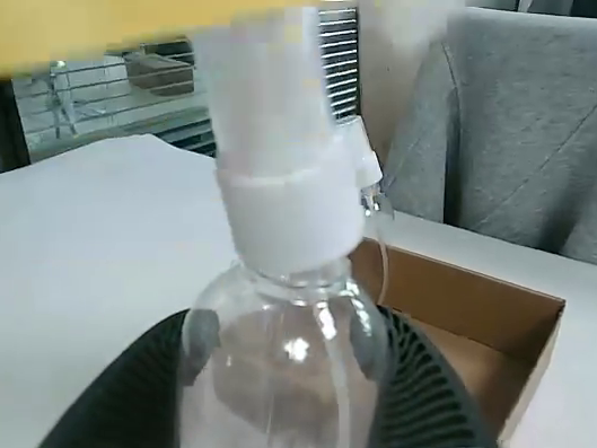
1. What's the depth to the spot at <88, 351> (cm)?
33.2
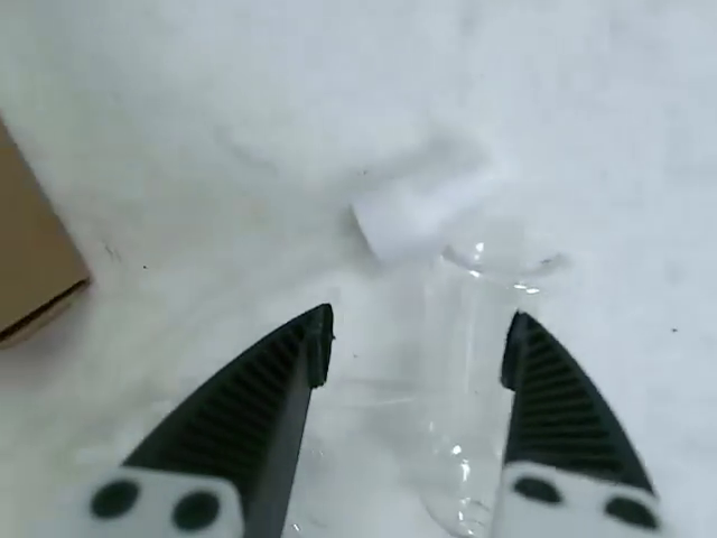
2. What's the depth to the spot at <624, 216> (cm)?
15.8
